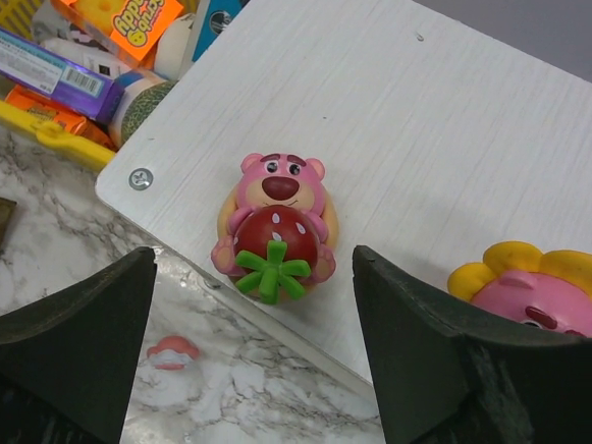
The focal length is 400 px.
The distance separating the strawberry at (275, 224) from the fingertips is 1.8 centimeters.
I need to move sideways to line up with the yellow-petal toy at (526, 285), and the move is 9.0 centimeters to the right.
